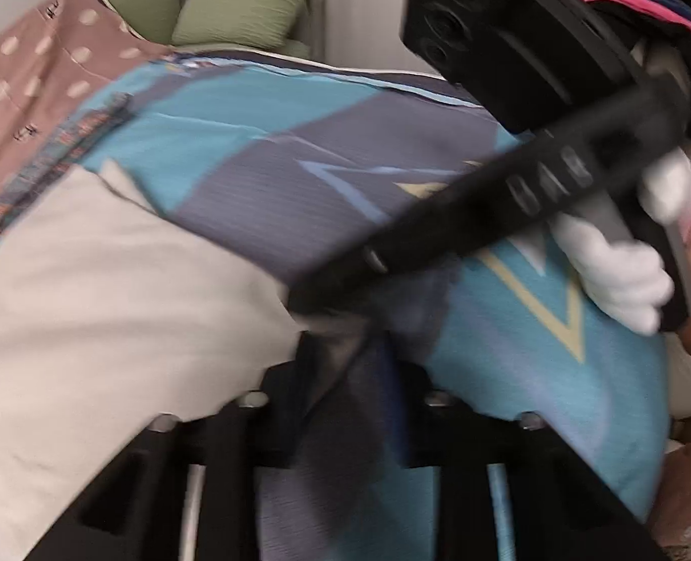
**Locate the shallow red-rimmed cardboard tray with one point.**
This photo doesn't show any shallow red-rimmed cardboard tray.

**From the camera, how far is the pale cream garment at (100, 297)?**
4.6 inches

